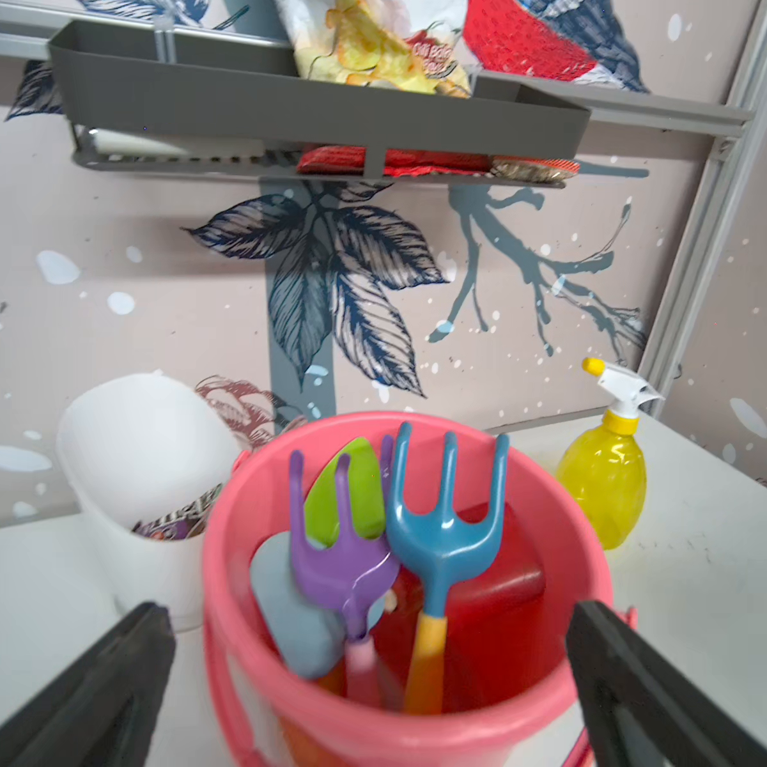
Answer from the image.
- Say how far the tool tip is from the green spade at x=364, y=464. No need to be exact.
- 22 centimeters from the fingertips.
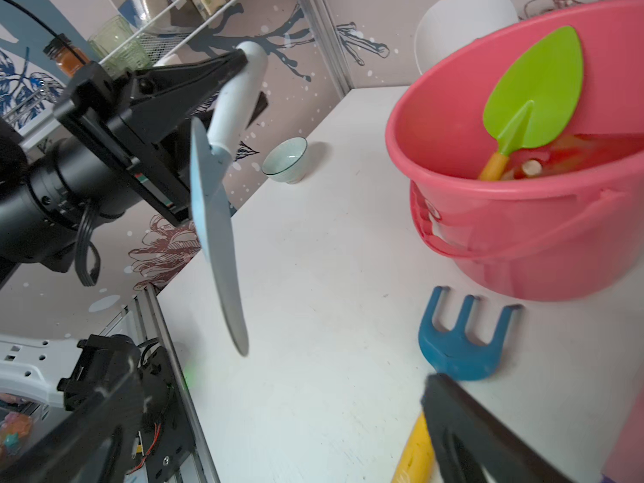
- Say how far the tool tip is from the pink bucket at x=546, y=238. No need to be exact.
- 19 centimeters from the fingertips.
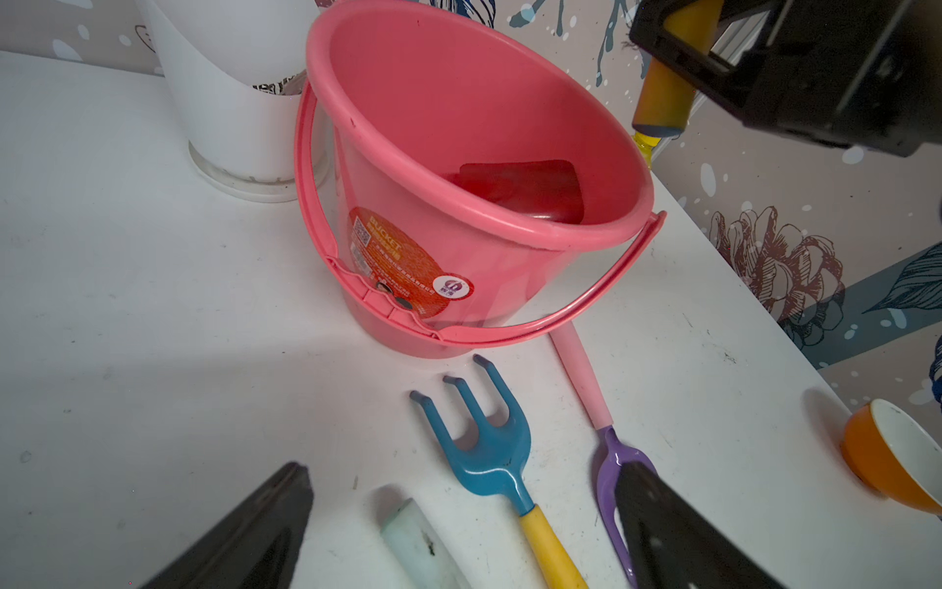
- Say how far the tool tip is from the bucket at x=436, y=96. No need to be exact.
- 26 centimeters from the fingertips.
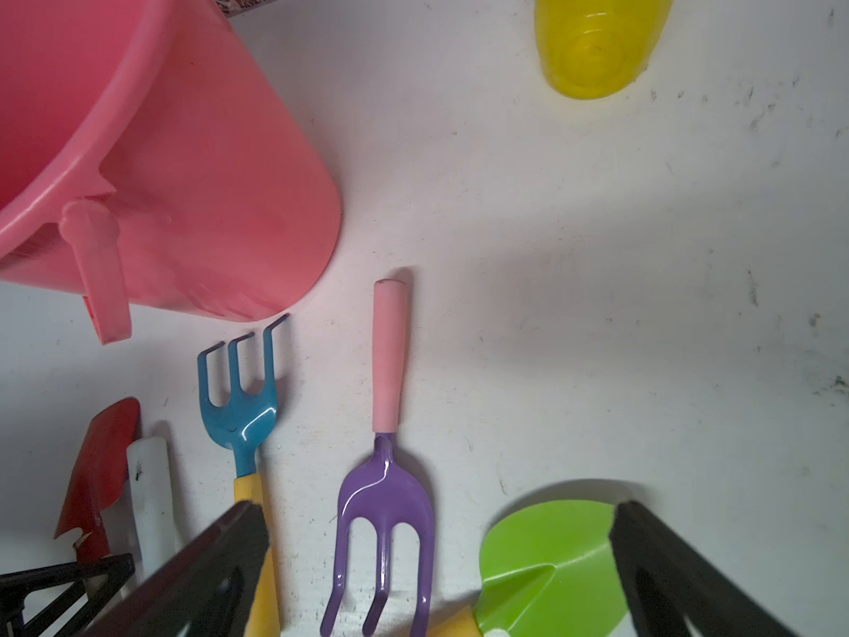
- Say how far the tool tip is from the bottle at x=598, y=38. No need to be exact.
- 28 centimeters from the fingertips.
